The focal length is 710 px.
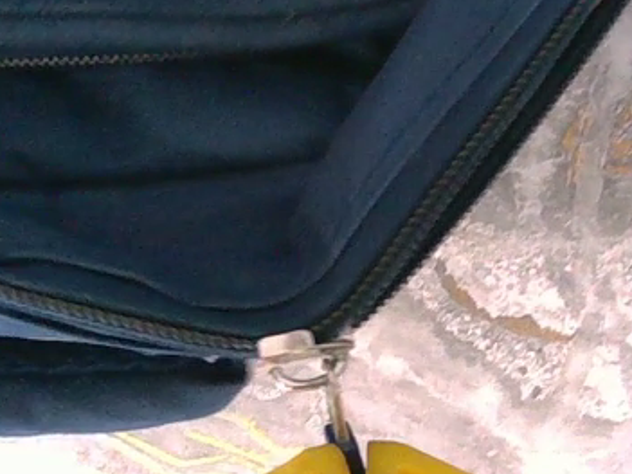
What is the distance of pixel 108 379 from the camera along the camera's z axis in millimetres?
169

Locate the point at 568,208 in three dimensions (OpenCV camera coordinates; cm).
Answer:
(6.5, -0.7, 17.7)

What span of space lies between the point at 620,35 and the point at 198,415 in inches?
5.59

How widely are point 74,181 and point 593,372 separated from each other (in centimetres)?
13.5

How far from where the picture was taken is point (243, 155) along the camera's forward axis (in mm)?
155

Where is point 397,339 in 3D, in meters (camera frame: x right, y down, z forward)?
(0.021, 0.027, 0.182)

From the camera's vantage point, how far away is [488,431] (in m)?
0.183

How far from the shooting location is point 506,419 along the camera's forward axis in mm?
182

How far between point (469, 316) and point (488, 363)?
0.013m

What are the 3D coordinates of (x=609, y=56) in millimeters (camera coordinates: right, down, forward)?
(74, -46, 173)

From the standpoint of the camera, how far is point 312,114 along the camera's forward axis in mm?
156

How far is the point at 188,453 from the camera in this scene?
188 mm

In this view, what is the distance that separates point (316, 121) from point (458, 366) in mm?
74

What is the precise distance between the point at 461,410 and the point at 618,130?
0.270 ft

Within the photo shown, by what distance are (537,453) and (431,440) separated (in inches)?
1.11

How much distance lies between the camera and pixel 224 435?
0.187m

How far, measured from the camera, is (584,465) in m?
0.182

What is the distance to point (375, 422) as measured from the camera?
18.5 centimetres
